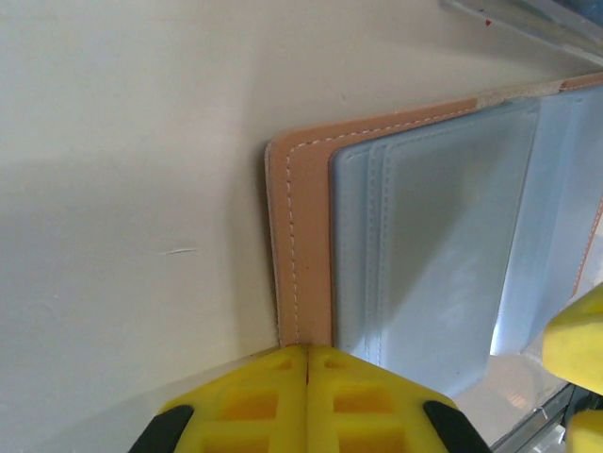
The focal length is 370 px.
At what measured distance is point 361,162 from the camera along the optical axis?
0.073m

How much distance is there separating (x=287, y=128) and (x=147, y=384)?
58 millimetres

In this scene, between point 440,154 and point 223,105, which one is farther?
point 440,154

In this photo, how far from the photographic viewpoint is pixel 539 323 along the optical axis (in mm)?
158

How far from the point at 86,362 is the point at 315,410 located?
4.1 centimetres

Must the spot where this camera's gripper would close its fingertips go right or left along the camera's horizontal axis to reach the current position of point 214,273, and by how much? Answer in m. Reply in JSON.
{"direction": "left", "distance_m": 0.019}

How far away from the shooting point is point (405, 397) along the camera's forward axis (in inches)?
2.55

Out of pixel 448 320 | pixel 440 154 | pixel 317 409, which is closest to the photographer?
pixel 317 409

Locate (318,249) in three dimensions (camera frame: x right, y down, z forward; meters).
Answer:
(0.004, 0.005, 0.078)

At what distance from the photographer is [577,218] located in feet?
0.462

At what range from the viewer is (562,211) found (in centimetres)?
13.0

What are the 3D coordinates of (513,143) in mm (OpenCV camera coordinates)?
(57, -22, 100)

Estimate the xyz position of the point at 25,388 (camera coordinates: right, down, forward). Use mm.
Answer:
(-46, 27, 61)

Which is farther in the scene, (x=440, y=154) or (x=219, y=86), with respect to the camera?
(x=440, y=154)

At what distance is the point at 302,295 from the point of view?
3.16 inches

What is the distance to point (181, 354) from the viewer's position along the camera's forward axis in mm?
75

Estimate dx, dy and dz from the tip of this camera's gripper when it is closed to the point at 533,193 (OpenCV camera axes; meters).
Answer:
(0.071, -0.045, 0.021)

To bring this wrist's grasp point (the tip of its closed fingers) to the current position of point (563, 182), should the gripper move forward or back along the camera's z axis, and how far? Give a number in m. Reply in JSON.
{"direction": "forward", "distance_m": 0.031}

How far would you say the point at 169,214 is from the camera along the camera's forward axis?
65mm

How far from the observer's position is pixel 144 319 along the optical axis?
0.225 ft

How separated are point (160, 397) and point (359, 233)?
0.176 ft

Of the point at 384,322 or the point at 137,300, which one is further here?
the point at 384,322

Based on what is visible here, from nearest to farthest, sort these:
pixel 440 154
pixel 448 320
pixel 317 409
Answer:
1. pixel 317 409
2. pixel 440 154
3. pixel 448 320

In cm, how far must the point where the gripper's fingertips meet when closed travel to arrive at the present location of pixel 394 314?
2.5

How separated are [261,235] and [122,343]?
1.29 inches

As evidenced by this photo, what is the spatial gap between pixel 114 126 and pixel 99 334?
3.6 centimetres
